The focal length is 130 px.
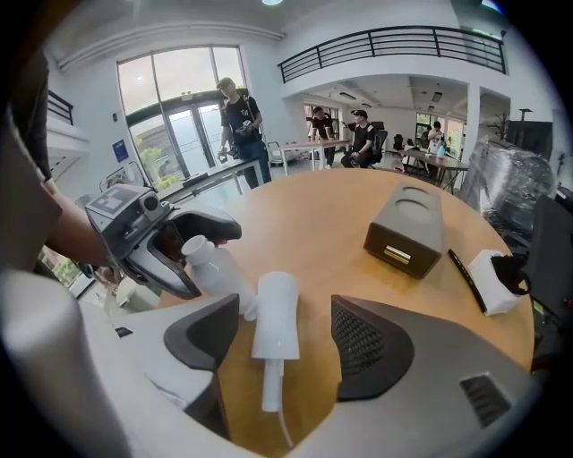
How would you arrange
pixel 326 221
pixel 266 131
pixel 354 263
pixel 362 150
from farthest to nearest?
pixel 266 131 → pixel 362 150 → pixel 326 221 → pixel 354 263

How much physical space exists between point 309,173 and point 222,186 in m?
4.92

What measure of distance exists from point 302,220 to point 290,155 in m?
5.95

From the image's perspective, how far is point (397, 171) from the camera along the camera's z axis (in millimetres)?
3374

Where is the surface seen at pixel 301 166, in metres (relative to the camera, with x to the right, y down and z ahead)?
(0.631, -2.570, 5.381)

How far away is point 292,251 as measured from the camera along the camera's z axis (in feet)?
1.07

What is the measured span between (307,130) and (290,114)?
1.44 meters

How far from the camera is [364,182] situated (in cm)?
59.9

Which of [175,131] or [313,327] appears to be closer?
[313,327]

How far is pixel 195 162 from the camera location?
4002 mm

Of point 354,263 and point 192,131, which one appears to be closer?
point 354,263

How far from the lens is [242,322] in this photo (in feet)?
0.68

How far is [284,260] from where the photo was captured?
30.7 centimetres

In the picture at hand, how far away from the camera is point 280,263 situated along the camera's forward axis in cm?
30.2

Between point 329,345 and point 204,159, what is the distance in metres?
5.71

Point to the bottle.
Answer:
[212, 266]

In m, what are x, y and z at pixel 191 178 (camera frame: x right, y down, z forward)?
(-1.084, -0.563, 1.303)

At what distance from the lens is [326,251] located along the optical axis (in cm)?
30.5
